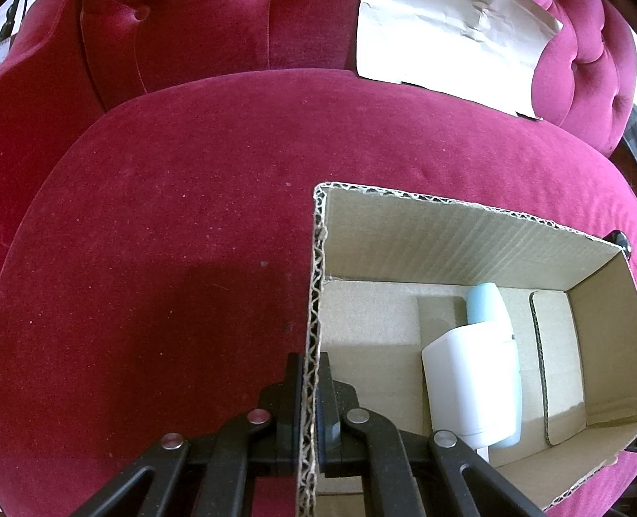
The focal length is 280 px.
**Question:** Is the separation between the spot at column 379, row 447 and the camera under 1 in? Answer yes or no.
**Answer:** no

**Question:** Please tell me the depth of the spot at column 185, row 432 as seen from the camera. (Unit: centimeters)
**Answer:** 10.5 cm

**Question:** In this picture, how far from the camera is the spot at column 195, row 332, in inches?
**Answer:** 5.2 in

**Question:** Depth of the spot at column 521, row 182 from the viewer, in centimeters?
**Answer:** 21.7 cm

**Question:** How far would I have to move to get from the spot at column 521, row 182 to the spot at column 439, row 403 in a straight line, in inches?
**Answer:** 9.3 in

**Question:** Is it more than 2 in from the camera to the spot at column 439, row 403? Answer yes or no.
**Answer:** yes

